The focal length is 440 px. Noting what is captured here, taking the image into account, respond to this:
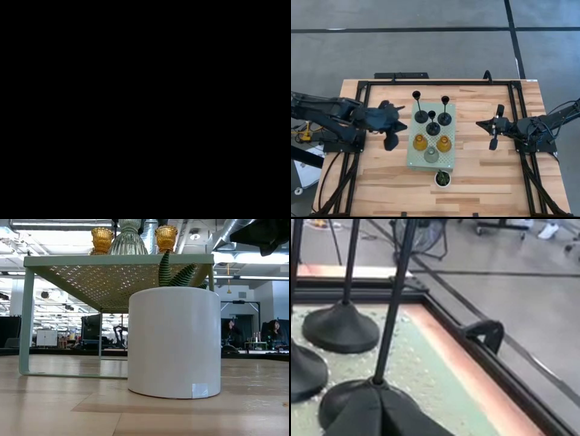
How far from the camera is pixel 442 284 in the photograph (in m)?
3.611

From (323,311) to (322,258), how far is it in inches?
125.63

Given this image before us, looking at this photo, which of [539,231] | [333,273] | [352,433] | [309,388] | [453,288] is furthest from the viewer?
[539,231]

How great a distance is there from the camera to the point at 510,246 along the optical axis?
4.988m

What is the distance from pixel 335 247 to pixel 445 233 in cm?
140.8

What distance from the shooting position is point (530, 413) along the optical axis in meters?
0.582

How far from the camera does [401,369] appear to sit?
0.349 meters

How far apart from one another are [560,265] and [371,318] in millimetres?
4565

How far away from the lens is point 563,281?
169.36 inches

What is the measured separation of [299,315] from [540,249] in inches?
195.63

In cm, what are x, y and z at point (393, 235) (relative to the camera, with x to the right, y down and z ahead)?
(-38.5, -82.4, 397.3)

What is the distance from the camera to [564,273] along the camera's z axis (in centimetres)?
455.1

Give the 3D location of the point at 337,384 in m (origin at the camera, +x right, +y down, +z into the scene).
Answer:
(-0.071, 0.041, 0.308)

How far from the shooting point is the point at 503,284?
3.922 meters

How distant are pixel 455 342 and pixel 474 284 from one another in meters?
3.086

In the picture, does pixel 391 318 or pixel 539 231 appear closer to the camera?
pixel 391 318

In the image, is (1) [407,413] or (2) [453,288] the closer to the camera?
(1) [407,413]

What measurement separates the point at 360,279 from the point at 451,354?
25.5 cm

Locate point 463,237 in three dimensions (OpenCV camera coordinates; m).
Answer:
(0.280, -0.978, 4.946)

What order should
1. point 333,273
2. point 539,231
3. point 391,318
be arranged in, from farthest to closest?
point 539,231 > point 333,273 > point 391,318

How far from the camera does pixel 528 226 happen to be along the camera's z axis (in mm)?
5549

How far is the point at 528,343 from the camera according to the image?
3023mm

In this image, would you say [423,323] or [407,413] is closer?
[407,413]
